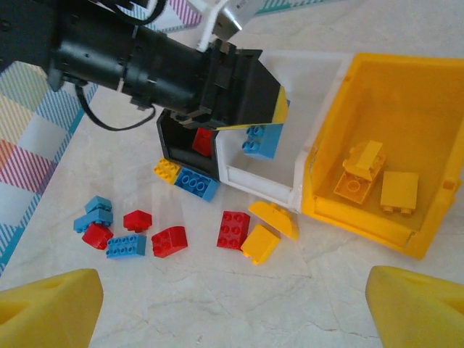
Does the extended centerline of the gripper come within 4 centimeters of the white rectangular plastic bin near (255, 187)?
No.
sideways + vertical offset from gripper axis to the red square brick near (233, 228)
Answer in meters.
The in-plane displacement from the gripper axis to the red square brick near (233, 228) amounts to 0.004 meters right and 0.151 meters down.
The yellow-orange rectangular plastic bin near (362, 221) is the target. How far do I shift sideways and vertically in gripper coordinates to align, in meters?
Move the gripper 0.129 meters right and 0.090 meters down.
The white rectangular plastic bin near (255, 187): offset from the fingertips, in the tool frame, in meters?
The hand-frame displacement from the fingertips to the white rectangular plastic bin near (255, 187) is 0.031 meters right, 0.097 meters down and 0.241 meters forward.
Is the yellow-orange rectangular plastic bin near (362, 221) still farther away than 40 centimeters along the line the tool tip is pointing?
No.
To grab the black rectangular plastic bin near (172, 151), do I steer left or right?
Easy: left.
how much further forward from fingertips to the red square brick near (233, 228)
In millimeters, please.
That'd be 230 millimeters.
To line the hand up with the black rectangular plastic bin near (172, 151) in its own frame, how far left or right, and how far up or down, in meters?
The in-plane displacement from the gripper axis to the black rectangular plastic bin near (172, 151) amounts to 0.090 meters left and 0.091 meters down.
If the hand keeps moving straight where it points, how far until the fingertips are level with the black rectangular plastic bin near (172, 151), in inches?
13.7 inches along the approach axis.
